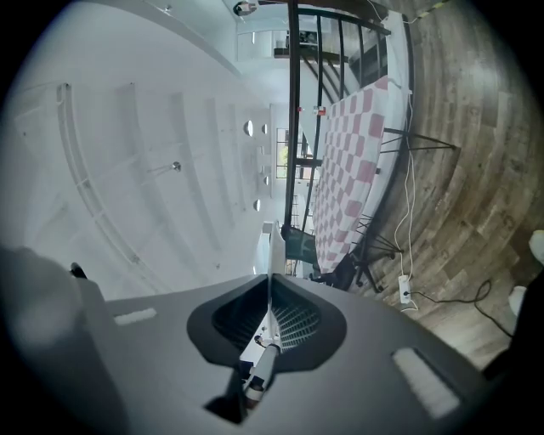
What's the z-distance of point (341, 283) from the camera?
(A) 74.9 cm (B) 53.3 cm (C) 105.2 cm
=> (C)
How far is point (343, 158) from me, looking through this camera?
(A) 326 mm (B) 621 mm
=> (B)
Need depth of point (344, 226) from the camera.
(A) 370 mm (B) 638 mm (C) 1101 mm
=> (B)
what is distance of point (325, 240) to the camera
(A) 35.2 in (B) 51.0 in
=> (A)
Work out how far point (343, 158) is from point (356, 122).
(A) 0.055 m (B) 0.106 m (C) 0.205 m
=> (C)
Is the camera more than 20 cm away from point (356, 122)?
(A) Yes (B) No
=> (A)
